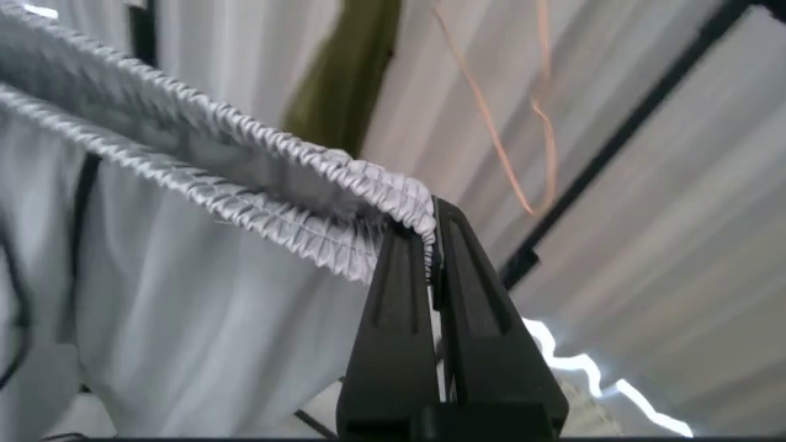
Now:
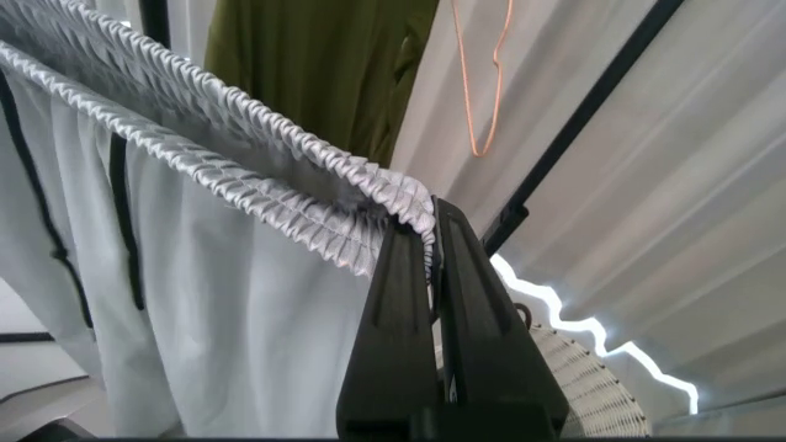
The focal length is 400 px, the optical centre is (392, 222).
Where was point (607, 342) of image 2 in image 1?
[602, 382]
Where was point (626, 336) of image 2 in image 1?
[621, 375]
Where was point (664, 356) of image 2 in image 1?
[660, 396]
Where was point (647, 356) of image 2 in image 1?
[642, 396]
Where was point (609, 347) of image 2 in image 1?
[603, 387]
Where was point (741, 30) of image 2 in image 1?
[729, 75]
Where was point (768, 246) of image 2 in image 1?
[761, 286]
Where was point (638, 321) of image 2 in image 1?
[634, 360]
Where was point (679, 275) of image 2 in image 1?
[674, 313]
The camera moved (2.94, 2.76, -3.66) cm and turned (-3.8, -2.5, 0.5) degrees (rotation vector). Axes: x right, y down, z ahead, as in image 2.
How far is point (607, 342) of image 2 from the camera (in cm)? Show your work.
Same point in image 1: (602, 382)
Lens distortion: small
With the camera's turn undone = (602, 382) rotated by (3.8, 2.5, -0.5) degrees = (621, 354)
Disparity in x = 621 − 607 = 14 px
Pixels from centre = 621 − 392 = 229 px
Depth = (focal length × move right − pixels from centre × move ahead) ÷ disparity = (400 × 2.94 − 229 × (-3.66)) ÷ 14 = (1176 − (-838.14)) ÷ 14 = 2014.14 ÷ 14 = 143.9 cm
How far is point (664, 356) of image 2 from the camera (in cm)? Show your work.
Same point in image 1: (660, 396)
Lens distortion: small
With the camera's turn undone = (660, 396) rotated by (3.8, 2.5, -0.5) degrees = (680, 368)
Disparity in x = 680 − 664 = 16 px
Pixels from centre = 680 − 392 = 288 px
Depth = (focal length × move right − pixels from centre × move ahead) ÷ disparity = (400 × 2.94 − 288 × (-3.66)) ÷ 16 = (1176 − (-1054.08)) ÷ 16 = 2230.08 ÷ 16 = 139.4 cm
